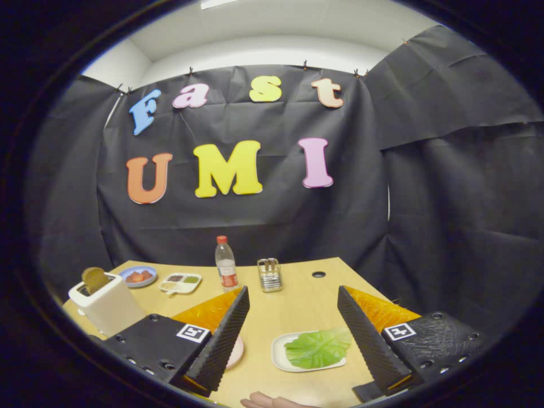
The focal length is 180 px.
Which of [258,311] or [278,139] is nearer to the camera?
[258,311]

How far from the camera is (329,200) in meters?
0.967

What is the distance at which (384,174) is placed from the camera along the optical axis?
91.6 cm

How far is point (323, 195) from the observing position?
37.90 inches

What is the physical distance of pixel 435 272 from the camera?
53.5 centimetres

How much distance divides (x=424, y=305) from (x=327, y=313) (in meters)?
0.690

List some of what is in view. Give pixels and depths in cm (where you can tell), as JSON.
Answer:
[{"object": "blue dish", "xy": [137, 276]}, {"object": "wooden table", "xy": [293, 309], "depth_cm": 45.0}, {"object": "leafy greens", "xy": [319, 348]}, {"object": "white tray", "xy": [277, 352]}, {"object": "metal rack", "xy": [270, 275], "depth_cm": 57.4}, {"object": "white toaster", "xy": [106, 303]}]

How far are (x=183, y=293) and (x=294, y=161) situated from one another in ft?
2.883

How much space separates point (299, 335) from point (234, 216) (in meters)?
0.721

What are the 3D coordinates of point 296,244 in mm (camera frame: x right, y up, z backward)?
(130, -252, -961)

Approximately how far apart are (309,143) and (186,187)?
28.59 inches

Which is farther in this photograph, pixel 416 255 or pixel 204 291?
pixel 416 255

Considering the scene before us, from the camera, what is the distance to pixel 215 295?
21.02 inches

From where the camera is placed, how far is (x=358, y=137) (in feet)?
3.078

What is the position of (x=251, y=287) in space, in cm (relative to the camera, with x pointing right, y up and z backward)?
(-8.4, -34.7, -60.5)

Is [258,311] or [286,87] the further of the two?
[286,87]

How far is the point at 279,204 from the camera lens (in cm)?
94.4

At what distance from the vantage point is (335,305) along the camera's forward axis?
1.447ft
